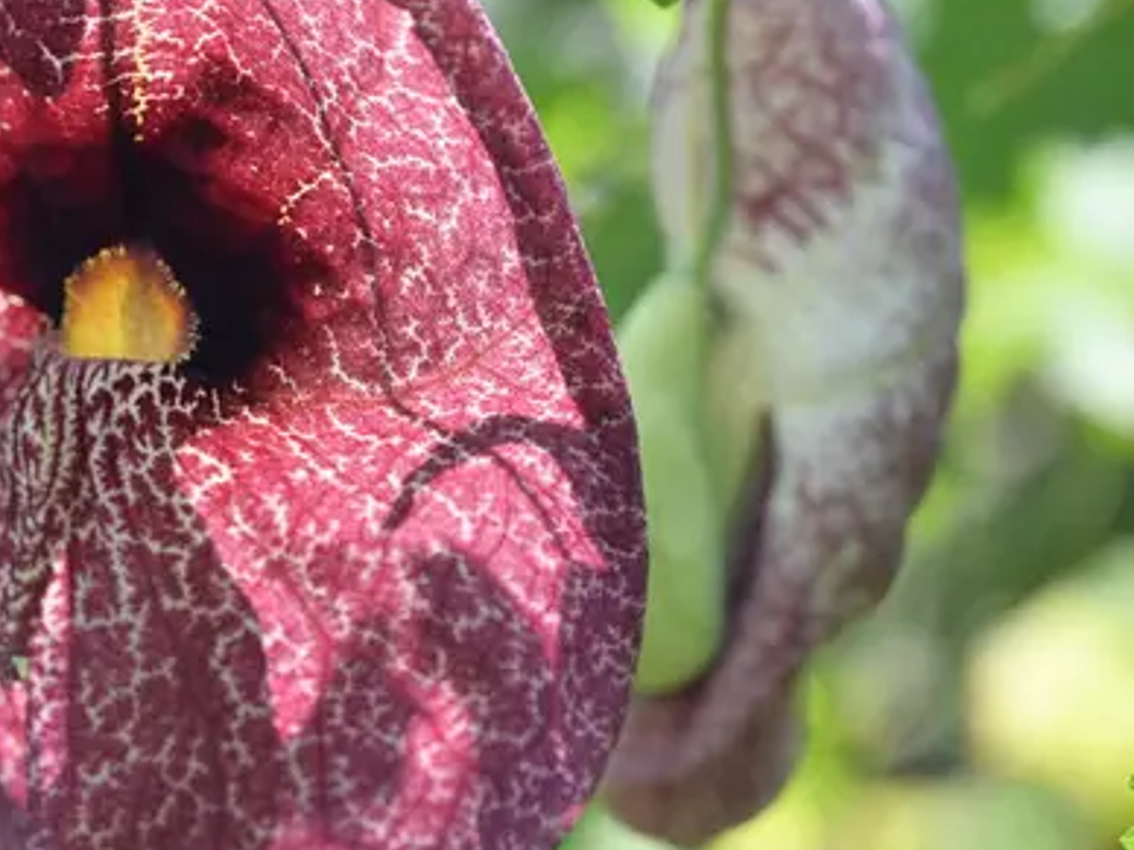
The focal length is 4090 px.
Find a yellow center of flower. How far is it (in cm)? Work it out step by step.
Location: (127, 311)
Edge pixels: (62, 293), (194, 325)
Size in pixels = sqrt((194 - 62)**2 + (325 - 293)**2) = 136 px
Physical size ~ 1.8 cm
Distance from the camera = focal length * physical size / size in pixels = 4090 * 1.8 / 136 = 54.1 cm
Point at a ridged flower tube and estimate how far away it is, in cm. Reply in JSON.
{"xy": [799, 343], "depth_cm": 56.9}
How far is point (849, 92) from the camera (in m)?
0.576
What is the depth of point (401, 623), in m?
0.500
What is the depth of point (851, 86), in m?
0.577
